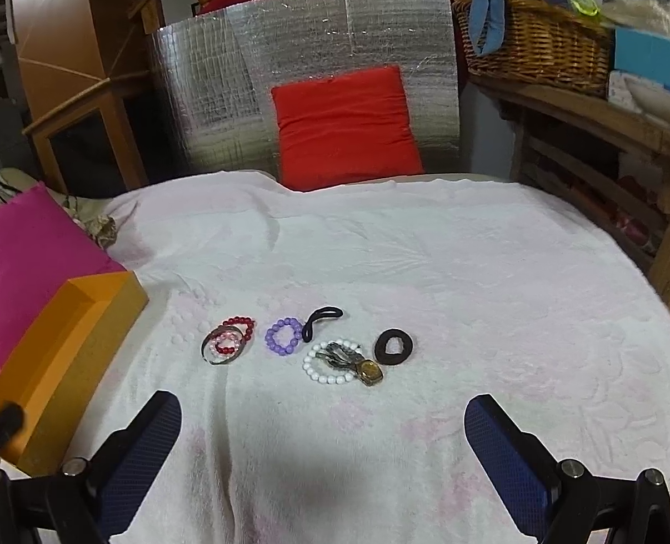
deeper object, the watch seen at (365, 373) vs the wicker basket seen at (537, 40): the wicker basket
